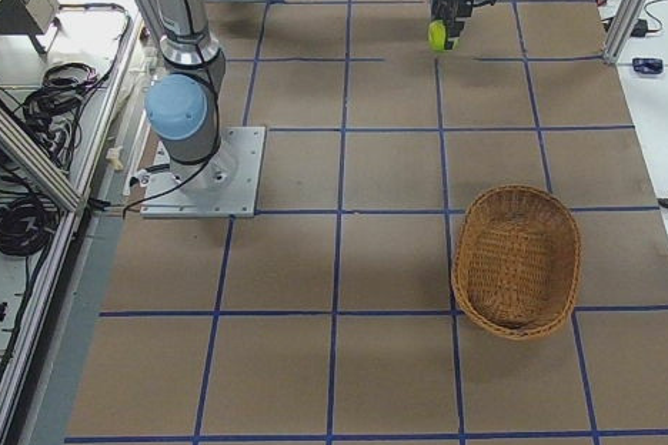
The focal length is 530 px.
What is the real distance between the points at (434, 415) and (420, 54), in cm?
95.0
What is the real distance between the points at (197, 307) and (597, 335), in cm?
80.1
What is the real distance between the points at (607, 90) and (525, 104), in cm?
21.9
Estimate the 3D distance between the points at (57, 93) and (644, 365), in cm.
241.2
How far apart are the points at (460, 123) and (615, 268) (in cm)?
50.4
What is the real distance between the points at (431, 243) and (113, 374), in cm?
68.0
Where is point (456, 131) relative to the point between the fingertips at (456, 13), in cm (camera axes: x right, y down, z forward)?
3.7, 16.7, 29.3
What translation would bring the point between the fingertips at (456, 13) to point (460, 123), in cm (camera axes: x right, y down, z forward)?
4.9, 14.3, 30.6
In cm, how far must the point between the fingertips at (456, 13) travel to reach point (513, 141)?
37.8
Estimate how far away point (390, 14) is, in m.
1.504
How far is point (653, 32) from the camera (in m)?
1.577
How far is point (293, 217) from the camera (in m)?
1.177
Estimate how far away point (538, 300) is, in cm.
105.9
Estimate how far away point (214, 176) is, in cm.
116.9
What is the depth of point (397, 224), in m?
1.164
